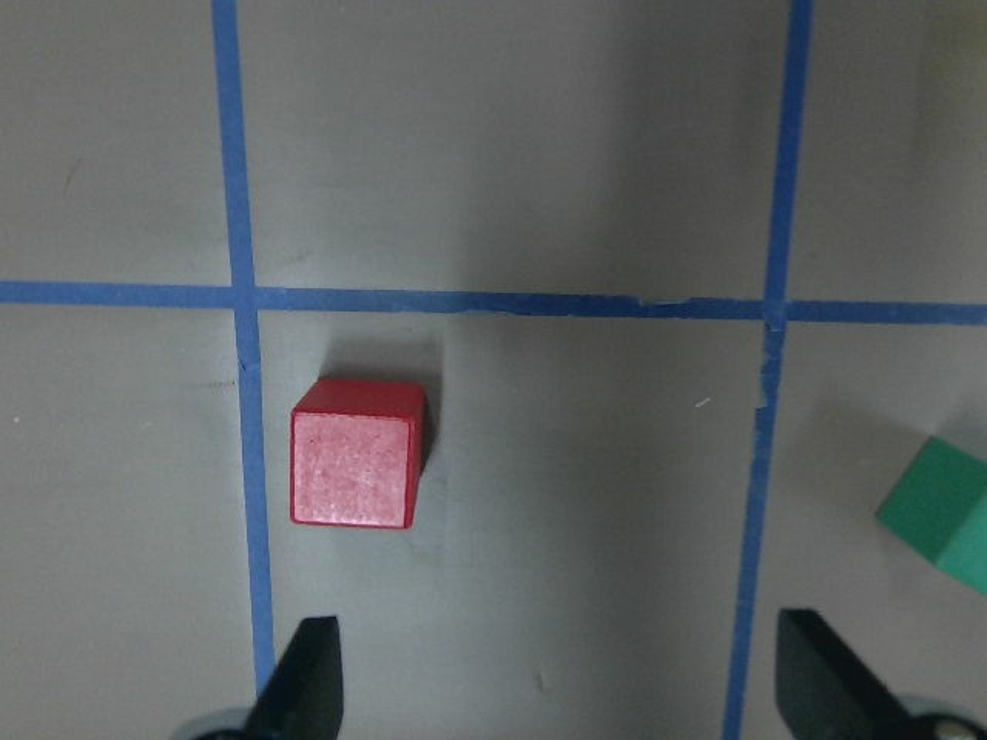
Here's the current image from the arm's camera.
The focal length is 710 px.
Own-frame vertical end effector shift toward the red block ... Up
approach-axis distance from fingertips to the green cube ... 0.16m
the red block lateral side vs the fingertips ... Left
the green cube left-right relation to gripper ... Right
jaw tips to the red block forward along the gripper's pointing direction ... 0.12m
